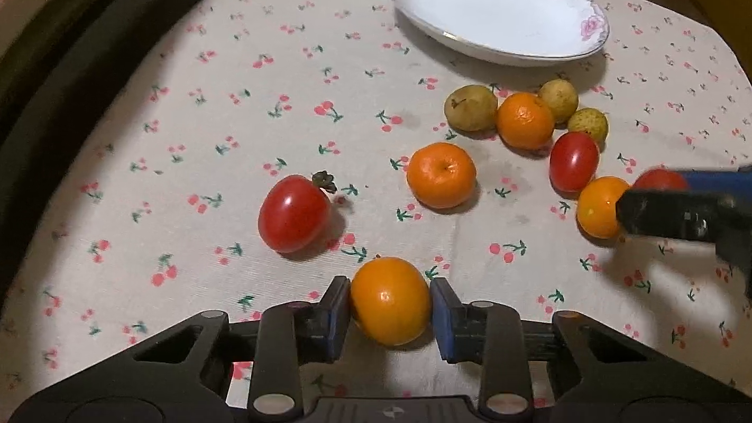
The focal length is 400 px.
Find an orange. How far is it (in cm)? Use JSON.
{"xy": [390, 300], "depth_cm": 13.8}
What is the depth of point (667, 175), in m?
0.129
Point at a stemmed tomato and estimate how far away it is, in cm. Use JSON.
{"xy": [294, 213], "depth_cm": 16.9}
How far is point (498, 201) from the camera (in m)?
0.209
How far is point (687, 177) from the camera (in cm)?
13.5
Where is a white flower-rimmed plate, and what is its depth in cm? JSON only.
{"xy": [595, 25], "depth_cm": 26.8}
